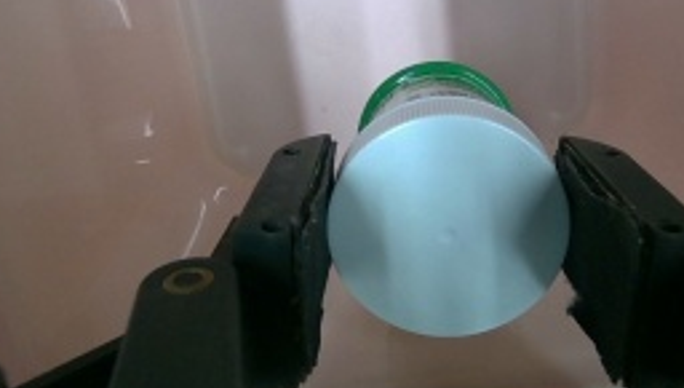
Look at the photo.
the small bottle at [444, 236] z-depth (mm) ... 88
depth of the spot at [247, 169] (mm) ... 220
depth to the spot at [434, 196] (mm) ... 86
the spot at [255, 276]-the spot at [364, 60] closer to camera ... spot at [255, 276]
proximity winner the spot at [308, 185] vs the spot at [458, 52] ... spot at [308, 185]
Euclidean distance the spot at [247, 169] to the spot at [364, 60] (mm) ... 60
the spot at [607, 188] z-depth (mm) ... 79
